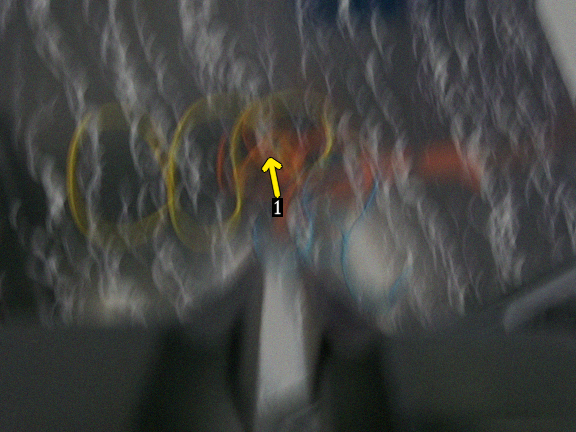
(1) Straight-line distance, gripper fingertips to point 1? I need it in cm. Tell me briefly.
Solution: Around 30.2 cm, I'd say.
